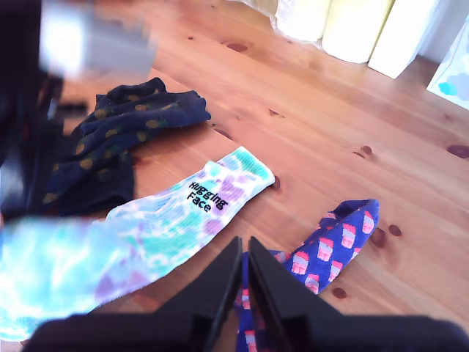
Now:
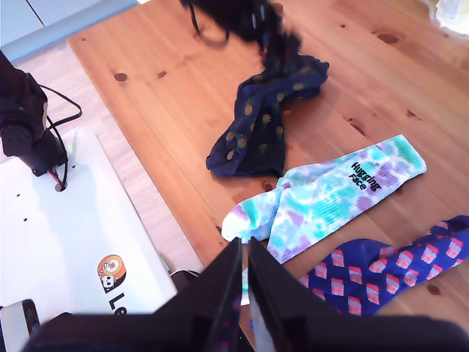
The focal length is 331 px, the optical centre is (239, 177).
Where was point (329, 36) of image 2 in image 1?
[177, 47]
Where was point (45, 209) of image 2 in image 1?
out of view
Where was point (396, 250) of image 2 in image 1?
[288, 255]
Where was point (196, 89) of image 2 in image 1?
hidden
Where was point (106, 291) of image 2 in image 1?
out of view
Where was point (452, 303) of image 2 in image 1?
[362, 304]
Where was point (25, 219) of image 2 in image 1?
out of view
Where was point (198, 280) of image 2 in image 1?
on the gripper
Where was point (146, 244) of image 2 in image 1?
out of view
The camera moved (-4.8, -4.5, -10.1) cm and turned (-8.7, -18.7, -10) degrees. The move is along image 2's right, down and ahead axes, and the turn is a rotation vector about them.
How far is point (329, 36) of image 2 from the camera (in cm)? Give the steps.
Match in image 1: (177, 47)
Lens distortion: small
Without the rotation = (177, 47) rotated by (8.7, 18.7, 10) degrees = (315, -16)
Parallax in y = -16 - 36 = -52 px
Pixels from centre = -16 - 177 = -193 px
Depth = (focal length · move down - pixels from centre · move ahead) / parallax = (331 · (-4.5) - (-193) · (-10.1)) / (-52) = (-1489.5 - 1949.3) / (-52) = -3438.8 / (-52) = 66.1 cm
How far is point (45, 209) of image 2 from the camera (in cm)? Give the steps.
Match in image 1: out of view, so can't triangulate
Depth by eye ≈ 50.3 cm
